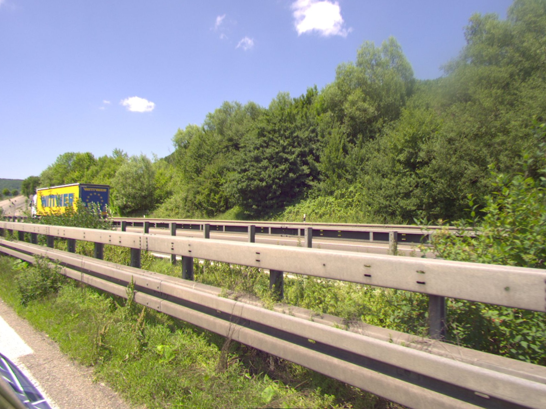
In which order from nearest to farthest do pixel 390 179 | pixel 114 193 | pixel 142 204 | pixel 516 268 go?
pixel 516 268 → pixel 390 179 → pixel 114 193 → pixel 142 204

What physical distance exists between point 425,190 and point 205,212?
1003 inches

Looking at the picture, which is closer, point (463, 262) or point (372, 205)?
point (463, 262)

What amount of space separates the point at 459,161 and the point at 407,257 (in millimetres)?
12378

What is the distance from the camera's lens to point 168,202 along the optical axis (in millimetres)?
46350

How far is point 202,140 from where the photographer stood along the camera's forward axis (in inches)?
1811

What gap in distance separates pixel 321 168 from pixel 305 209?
3.80 m

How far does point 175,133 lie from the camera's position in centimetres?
5633

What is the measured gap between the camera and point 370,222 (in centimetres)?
2435

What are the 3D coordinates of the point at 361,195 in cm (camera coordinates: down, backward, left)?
(-67, -2684, -701)

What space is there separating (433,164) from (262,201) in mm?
16879

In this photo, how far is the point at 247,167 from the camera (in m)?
32.0

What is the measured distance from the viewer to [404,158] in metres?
23.2

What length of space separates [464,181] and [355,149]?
10.2 metres

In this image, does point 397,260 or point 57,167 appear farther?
point 57,167

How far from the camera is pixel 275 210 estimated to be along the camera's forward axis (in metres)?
32.5

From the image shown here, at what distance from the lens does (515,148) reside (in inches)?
757

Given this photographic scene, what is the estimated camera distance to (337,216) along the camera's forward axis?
26988 mm

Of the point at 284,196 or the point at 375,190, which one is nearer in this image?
the point at 375,190

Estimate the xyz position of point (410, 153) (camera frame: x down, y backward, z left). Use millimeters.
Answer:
(-3372, -22753, -9297)

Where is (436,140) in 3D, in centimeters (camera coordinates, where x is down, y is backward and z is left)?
(-394, -2139, -1041)

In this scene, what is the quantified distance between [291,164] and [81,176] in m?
56.7

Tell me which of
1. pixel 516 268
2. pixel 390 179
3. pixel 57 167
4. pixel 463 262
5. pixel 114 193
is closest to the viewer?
pixel 516 268
